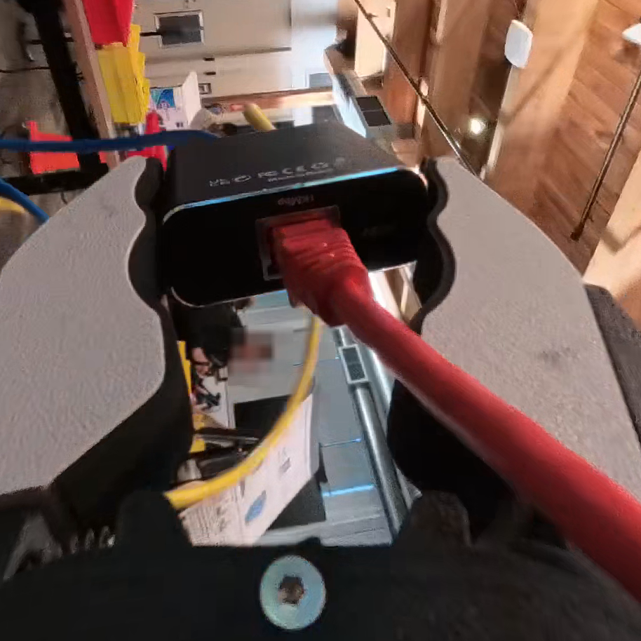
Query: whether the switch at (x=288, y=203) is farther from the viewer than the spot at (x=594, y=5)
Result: no
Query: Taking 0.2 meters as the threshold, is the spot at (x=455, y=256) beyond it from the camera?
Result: no
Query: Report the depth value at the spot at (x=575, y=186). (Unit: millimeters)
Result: around 3735 millimeters
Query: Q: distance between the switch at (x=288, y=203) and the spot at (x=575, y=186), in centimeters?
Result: around 411.0 centimeters
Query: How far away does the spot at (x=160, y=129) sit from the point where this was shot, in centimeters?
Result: around 224.9 centimeters
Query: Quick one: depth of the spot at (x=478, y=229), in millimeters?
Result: around 102 millimeters
